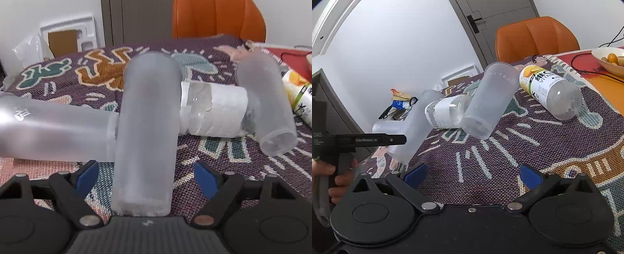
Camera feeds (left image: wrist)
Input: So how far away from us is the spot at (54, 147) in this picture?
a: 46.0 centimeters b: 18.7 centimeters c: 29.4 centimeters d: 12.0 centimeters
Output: b
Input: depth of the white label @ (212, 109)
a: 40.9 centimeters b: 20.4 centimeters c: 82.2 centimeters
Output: b
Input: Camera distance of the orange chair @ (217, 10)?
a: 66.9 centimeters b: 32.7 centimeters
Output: a
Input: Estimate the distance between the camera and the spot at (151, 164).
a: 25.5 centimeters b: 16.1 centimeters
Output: b
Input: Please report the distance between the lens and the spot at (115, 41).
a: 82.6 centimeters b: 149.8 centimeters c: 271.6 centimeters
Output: b
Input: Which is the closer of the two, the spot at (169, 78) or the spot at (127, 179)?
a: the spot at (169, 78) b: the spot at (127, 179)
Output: b
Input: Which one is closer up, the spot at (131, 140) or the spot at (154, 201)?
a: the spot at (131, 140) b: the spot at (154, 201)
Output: b
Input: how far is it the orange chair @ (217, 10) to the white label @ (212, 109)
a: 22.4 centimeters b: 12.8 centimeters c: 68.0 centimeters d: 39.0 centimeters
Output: c
